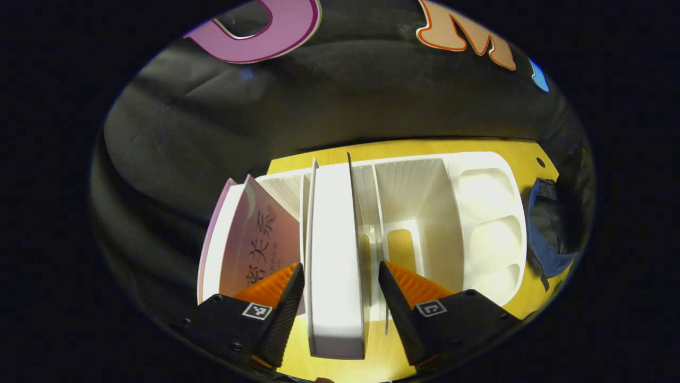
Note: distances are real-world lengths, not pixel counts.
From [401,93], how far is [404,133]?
4.47 inches

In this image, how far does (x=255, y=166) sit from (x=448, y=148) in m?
0.506

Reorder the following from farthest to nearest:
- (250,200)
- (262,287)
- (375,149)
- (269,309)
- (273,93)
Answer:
(375,149) > (273,93) > (250,200) > (262,287) > (269,309)

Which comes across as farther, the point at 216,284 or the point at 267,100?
the point at 267,100

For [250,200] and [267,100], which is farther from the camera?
[267,100]

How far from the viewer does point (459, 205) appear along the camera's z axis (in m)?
0.137

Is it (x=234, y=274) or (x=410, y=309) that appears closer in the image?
(x=410, y=309)

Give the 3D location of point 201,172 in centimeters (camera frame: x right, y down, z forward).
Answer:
(-36.3, -6.6, 33.2)

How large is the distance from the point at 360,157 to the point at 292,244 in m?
0.265

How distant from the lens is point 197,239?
378mm

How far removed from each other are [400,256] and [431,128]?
31.5 centimetres

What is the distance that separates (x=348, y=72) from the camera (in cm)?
21.2

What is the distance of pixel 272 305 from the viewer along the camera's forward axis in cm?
7.1

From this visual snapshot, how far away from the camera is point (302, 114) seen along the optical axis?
288 mm

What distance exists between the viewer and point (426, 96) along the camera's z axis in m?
0.246

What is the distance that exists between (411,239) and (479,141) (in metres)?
0.399

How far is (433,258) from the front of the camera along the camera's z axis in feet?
0.655

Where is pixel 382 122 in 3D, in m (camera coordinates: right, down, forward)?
(0.088, -0.170, 0.314)

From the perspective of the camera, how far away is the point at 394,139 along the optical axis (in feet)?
1.193

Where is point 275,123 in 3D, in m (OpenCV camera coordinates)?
(-0.131, -0.164, 0.300)

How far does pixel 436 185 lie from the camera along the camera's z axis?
18.7cm

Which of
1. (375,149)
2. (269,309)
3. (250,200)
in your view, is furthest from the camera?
(375,149)

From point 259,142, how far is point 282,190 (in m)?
0.212
